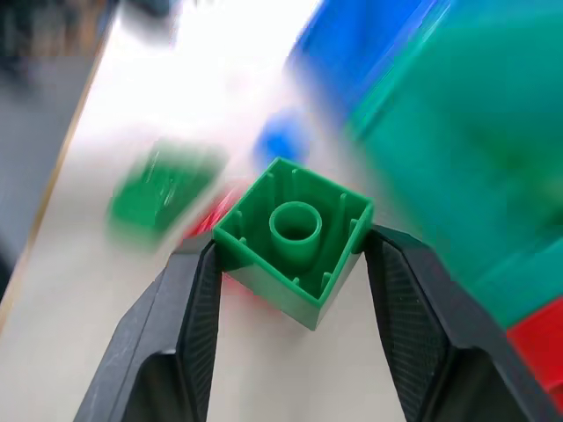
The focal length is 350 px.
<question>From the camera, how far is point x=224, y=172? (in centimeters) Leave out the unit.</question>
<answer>21.4</answer>
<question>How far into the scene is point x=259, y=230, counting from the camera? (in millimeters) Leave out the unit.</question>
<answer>102</answer>
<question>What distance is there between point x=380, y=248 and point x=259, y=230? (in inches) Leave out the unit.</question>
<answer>1.4</answer>
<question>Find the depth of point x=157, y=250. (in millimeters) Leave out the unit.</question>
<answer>171</answer>
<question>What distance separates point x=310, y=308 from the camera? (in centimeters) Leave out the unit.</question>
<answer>8.2</answer>
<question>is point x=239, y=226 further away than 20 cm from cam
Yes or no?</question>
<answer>no</answer>
